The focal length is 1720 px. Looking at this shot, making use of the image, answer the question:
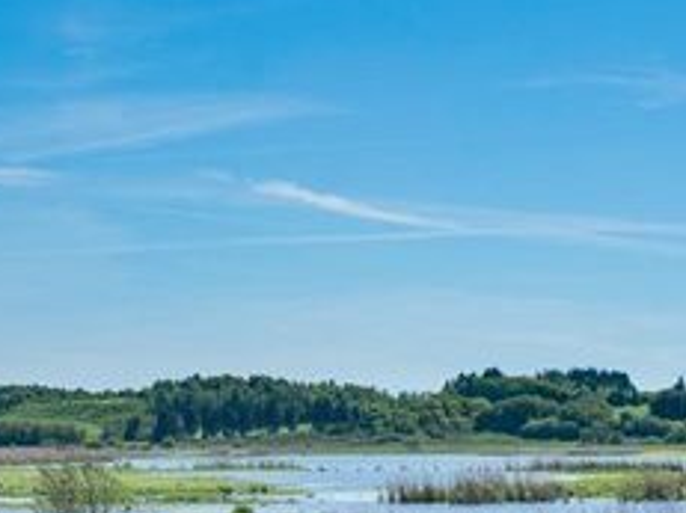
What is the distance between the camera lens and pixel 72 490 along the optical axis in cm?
4241

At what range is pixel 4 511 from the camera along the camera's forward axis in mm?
70279

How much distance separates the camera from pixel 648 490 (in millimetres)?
73730

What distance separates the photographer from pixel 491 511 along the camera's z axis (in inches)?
2599

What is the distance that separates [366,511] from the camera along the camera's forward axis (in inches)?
2528

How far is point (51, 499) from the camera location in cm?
4254

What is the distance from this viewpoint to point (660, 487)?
74465 mm

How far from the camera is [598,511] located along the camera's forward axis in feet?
209
